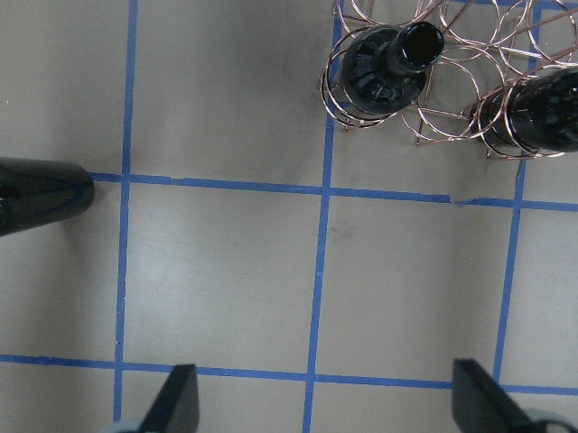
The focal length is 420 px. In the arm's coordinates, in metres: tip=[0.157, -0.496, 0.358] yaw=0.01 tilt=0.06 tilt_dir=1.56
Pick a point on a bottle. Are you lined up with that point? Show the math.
Bottle: at (42, 193)
Spot straight below the gripper: (301, 252)
Gap right in the picture ≈ -0.245 m
Gap up in the picture ≈ 0.075 m
Picture right, in the arm's axes = (cos(yaw), sin(yaw)) = (cos(0.01), sin(0.01)) = (1.000, 0.010)
Picture up, in the arm's axes = (-sin(yaw), cos(yaw)) = (-0.010, 1.000)
Move = gap right × picture right + gap up × picture up = -0.245 × (1.000, 0.010) + 0.075 × (-0.010, 1.000) = (-0.246, 0.073) m
Goal = tip + move = (0.157, -0.496) + (-0.246, 0.073) = (-0.089, -0.423) m
Length of the move = √((-0.246)² + 0.073²) = 0.257 m
Lined up (within 0.02 m)? 0.257 ≥ 0.02, so no
